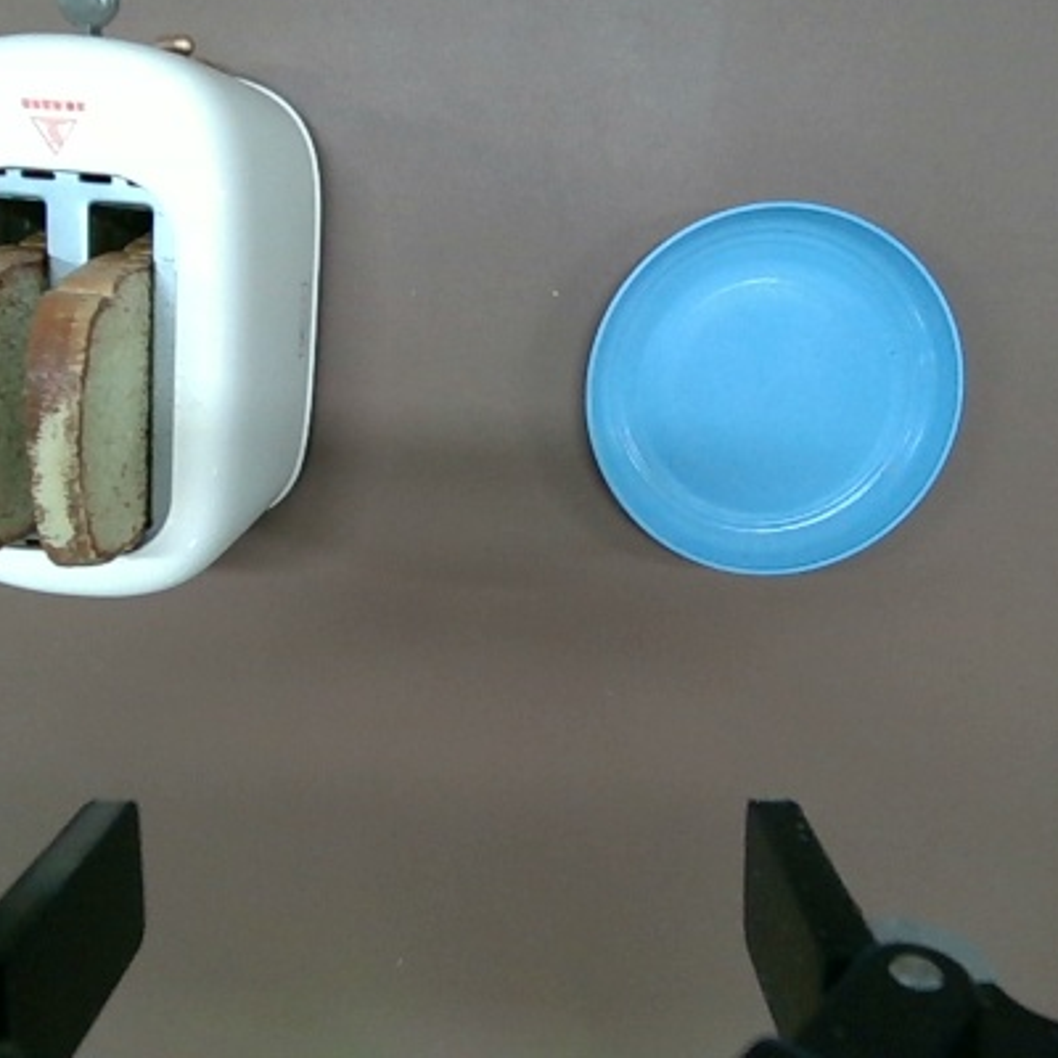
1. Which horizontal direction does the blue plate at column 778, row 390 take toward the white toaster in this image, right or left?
left
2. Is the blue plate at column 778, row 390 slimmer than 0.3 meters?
yes
